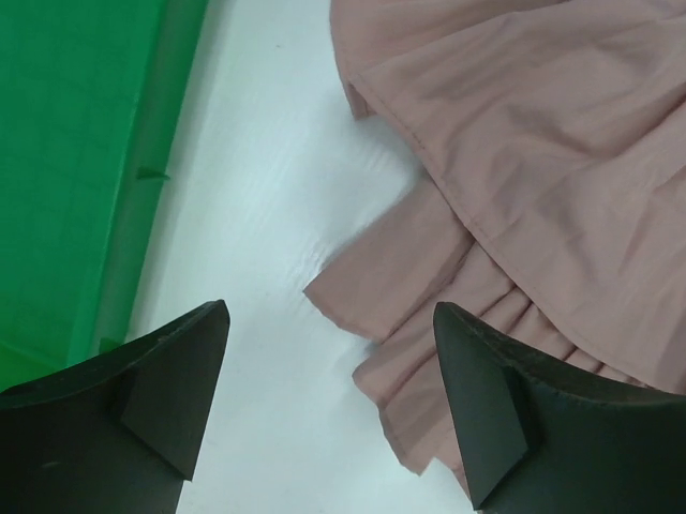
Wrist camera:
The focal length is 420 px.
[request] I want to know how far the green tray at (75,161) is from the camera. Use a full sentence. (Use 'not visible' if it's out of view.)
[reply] The camera is separated from the green tray at (75,161) by 0.259m.
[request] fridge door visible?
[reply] Nope
